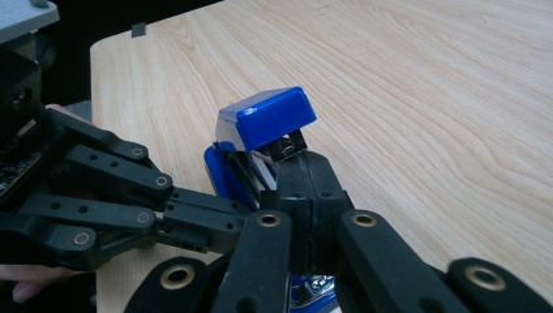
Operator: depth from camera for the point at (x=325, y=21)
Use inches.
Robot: 14 in
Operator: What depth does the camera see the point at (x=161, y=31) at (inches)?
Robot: 16 in
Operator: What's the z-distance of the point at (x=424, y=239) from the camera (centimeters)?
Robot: 15 cm
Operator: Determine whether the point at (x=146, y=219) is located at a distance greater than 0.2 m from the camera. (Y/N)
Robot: N
